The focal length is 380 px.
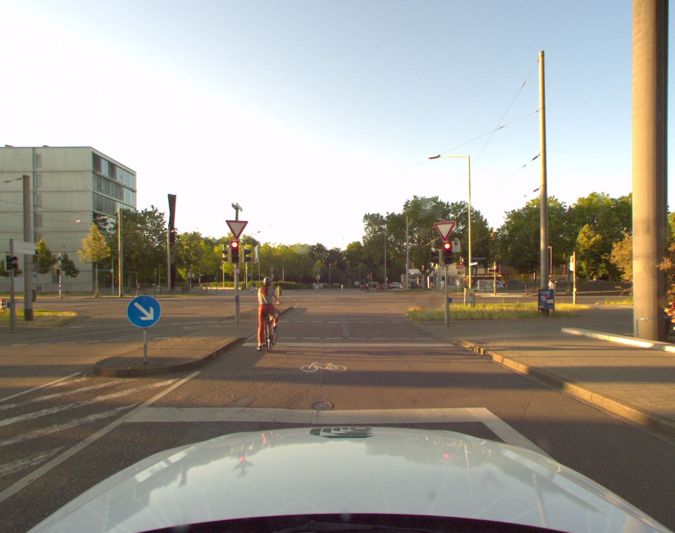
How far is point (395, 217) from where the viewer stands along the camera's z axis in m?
67.9

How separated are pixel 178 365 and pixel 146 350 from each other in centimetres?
207

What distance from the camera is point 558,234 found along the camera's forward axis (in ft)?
193

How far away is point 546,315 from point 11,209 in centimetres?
8691

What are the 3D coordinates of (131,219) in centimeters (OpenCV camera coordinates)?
(-3846, -862, 7100)

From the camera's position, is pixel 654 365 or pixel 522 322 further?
pixel 522 322

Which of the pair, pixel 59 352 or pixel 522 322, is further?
pixel 522 322

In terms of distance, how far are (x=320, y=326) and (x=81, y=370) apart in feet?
28.1

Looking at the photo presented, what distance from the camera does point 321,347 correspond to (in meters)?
9.50

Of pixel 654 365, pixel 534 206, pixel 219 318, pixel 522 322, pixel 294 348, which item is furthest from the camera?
pixel 534 206

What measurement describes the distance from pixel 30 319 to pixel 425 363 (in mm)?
18144

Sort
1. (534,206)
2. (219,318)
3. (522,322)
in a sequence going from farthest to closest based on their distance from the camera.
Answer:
(534,206) → (219,318) → (522,322)

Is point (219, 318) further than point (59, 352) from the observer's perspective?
Yes

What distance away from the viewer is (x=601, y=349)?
8095 mm

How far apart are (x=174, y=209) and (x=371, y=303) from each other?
56617mm

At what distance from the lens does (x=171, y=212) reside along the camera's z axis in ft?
234

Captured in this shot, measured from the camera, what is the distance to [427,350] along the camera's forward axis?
8.92 metres

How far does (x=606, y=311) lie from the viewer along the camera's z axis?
18396mm

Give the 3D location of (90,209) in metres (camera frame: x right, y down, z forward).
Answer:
(-44.96, -10.20, 69.21)

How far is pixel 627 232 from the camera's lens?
10703 millimetres

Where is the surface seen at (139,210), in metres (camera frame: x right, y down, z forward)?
(-37.83, -10.47, 72.86)

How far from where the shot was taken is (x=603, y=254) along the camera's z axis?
34.6 ft

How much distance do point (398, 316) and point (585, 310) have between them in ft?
31.2
